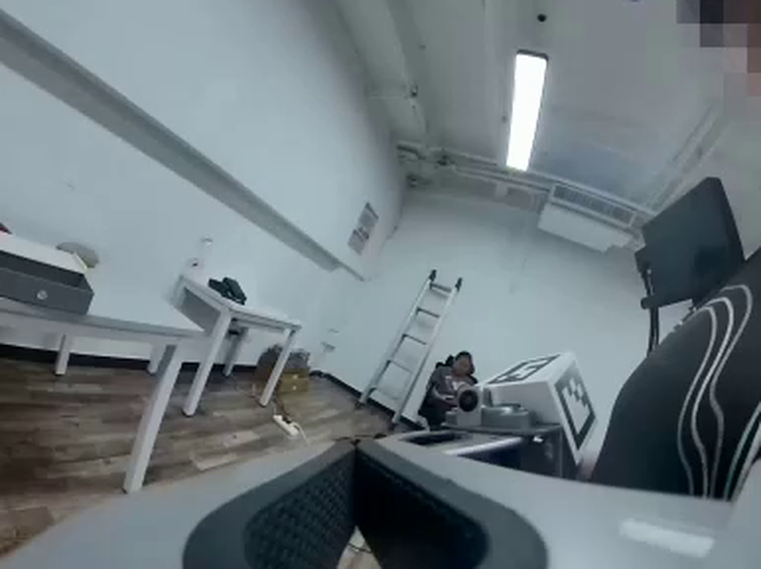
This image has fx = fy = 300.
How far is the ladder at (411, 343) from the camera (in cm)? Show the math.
Real size ≈ 163.2 cm
Endpoints: (382, 403), (442, 283)
Size in pixels = √((442 - 382)² + (403 - 283)²) = 134 px
Depth = focal length × real size / size in pixels = 300 × 163.2 / 134 = 365.4 cm
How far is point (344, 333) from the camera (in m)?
3.844
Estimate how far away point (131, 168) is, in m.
1.264
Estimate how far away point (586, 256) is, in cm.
311.4
